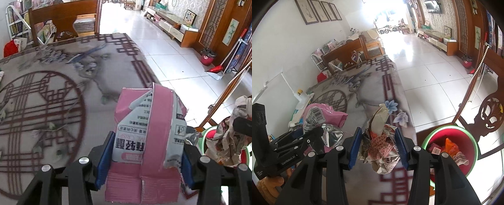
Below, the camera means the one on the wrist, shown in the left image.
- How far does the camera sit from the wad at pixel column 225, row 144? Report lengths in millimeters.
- Roughly 132 mm.
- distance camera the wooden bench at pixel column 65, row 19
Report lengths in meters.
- That's 0.553 m.
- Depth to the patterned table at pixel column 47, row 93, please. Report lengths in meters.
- That's 0.361 m.
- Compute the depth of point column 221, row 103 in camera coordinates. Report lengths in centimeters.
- 56.0 cm from the camera.
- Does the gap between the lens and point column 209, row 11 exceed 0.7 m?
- yes
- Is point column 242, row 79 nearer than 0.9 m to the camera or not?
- no
